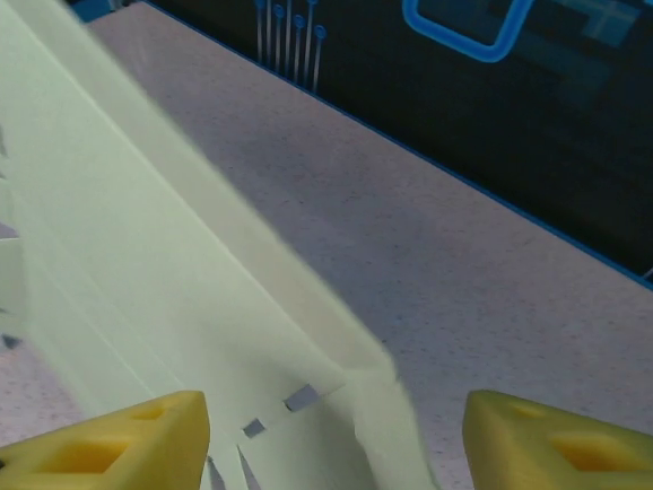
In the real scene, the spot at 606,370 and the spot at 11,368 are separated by 22.1 in, point to point.
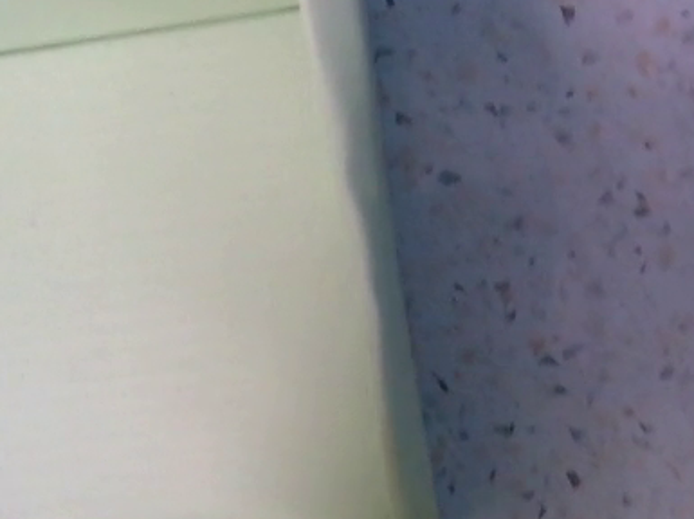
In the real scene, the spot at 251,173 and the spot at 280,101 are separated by 0.5 in, point to point.
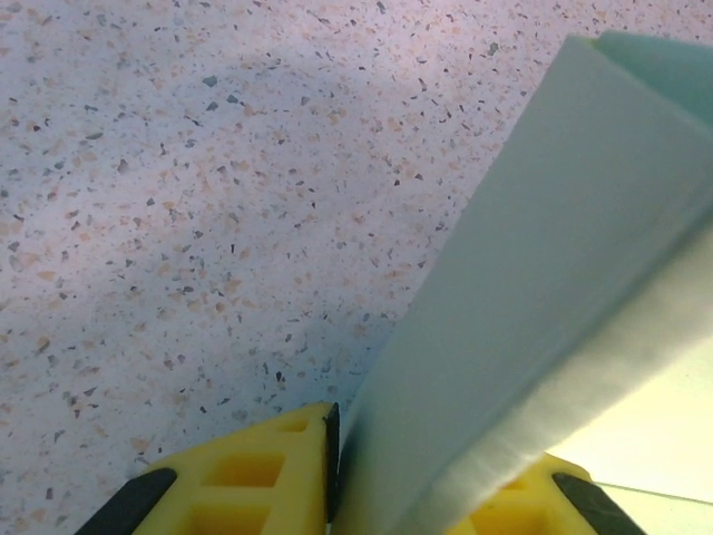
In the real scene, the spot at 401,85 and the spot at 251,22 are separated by 2.2 in, point to point.
